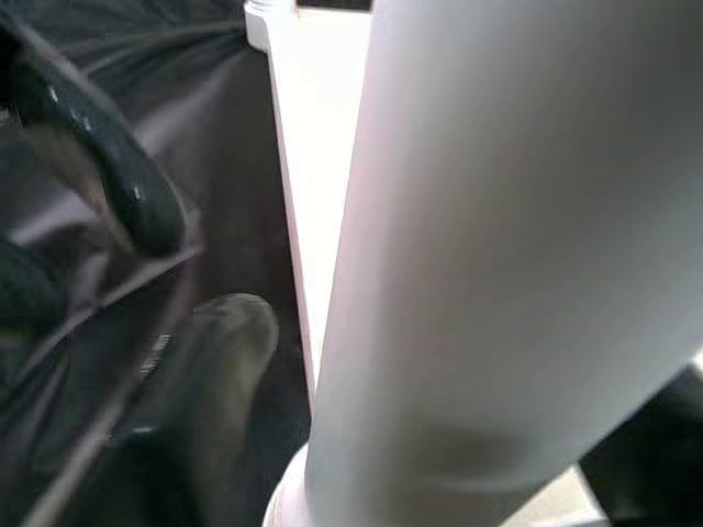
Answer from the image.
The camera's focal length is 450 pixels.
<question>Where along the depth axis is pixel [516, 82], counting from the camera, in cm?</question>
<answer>4.6 cm</answer>
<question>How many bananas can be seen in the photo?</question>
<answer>Zero</answer>
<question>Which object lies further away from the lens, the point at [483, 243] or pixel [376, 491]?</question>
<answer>pixel [376, 491]</answer>
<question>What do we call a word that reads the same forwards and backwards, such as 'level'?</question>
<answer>A word that reads the same in both directions is called a palindrome.</answer>
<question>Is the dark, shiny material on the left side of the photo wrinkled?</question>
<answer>Yes, it's wrinkled</answer>
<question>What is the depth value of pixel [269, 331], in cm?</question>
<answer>7.6 cm</answer>
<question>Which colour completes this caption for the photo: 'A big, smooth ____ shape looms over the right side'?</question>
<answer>Grey</answer>
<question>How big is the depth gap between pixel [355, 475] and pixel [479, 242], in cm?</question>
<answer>2.3 cm</answer>
